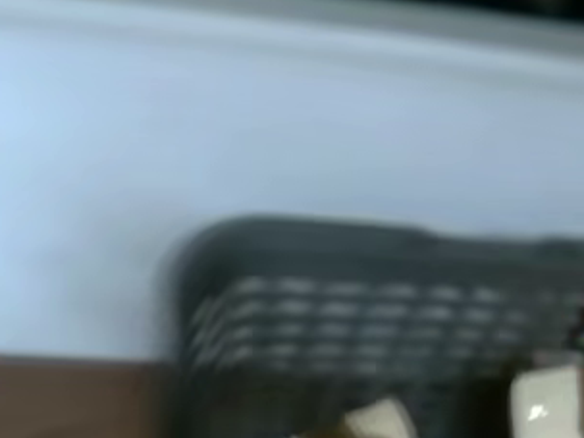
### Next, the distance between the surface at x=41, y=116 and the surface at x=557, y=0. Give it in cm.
Roughly 38.8 cm in a straight line.

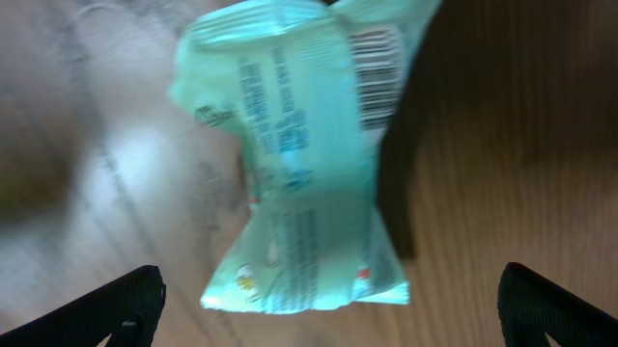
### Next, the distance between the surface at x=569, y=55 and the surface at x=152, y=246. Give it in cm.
Roughly 18.2 cm in a straight line.

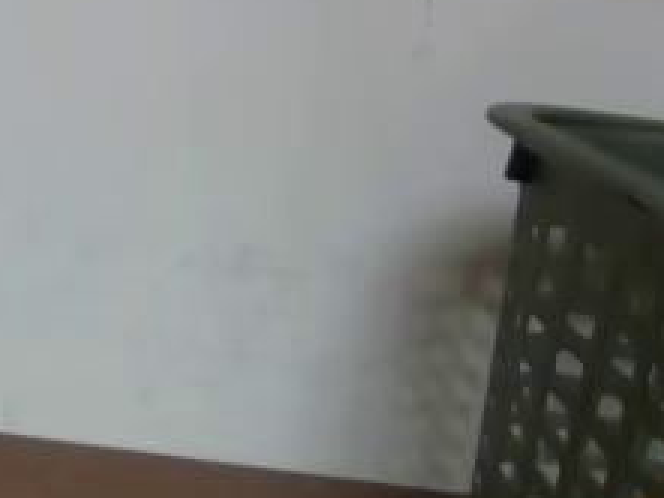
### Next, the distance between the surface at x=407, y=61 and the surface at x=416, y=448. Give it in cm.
Roughly 26.4 cm in a straight line.

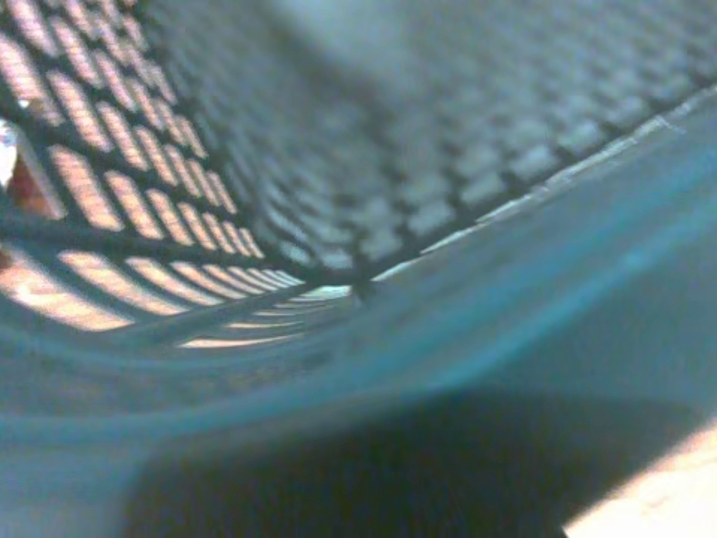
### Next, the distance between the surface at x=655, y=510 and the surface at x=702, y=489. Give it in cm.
Roughly 3.6 cm in a straight line.

